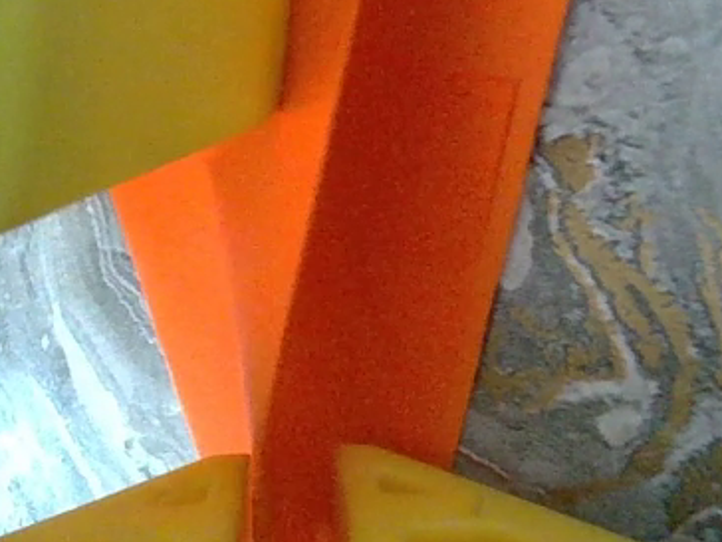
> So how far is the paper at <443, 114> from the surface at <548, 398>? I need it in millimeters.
31 mm
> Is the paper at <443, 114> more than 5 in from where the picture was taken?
No
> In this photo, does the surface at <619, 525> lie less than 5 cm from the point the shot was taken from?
No
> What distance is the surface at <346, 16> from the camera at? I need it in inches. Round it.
3 in
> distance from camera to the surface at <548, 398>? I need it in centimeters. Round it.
8 cm
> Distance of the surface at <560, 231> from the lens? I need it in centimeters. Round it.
8 cm
